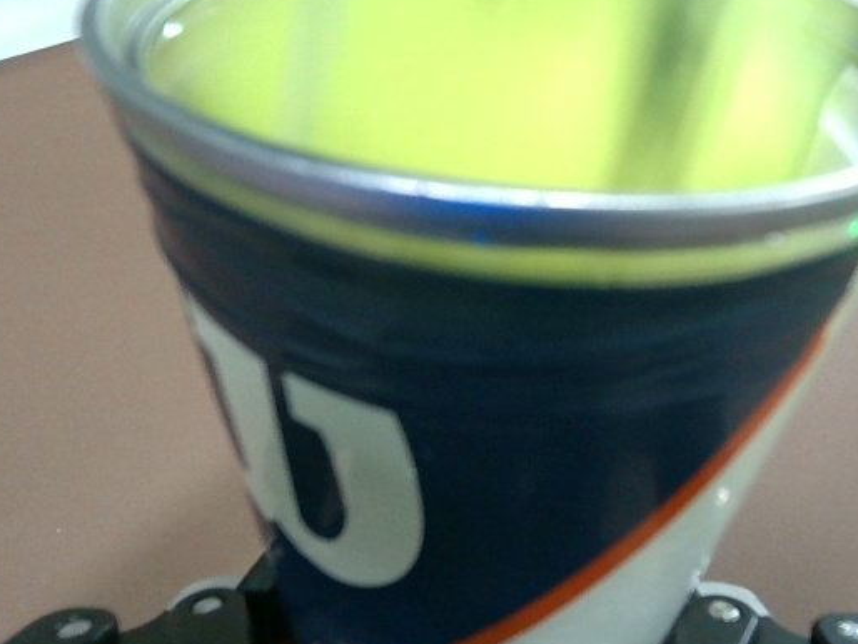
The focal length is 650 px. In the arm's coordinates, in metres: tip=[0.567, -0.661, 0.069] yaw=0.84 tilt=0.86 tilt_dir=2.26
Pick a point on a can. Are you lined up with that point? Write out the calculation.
Can: pixel (478, 409)
Spot straight below the gripper: (475, 560)
Offset right in the image ≈ -0.010 m
Offset up in the image ≈ -0.025 m (measured parallel to the ground, though from here the point appears above the landing spot)
Image right, in the arm's axes = (cos(yaw), sin(yaw)) = (cos(0.84), sin(0.84)) = (0.667, 0.745)
Image up, in the arm's axes = (-sin(yaw), cos(yaw)) = (-0.745, 0.667)
Move = offset right × image right + offset up × image up = -0.010 × (0.667, 0.745) + (-0.025) × (-0.745, 0.667) = (0.012, -0.024) m
New position = tip + move = (0.567, -0.661) + (0.012, -0.024) = (0.579, -0.685) m
Length of the move = √(0.012² + (-0.024)²) = 0.027 m
Lined up (within 0.02 m)? 0.027 ≥ 0.02, so no
